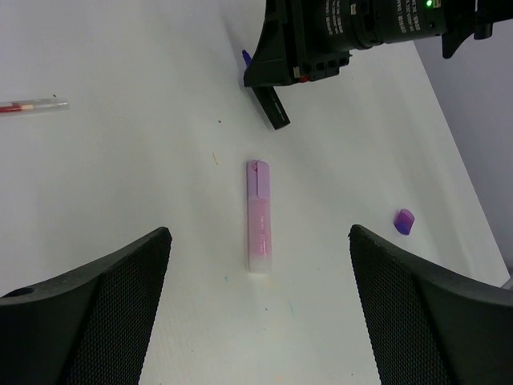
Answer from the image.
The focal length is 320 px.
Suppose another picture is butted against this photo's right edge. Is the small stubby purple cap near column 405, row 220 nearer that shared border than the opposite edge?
yes
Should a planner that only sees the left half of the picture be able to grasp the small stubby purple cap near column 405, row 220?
no
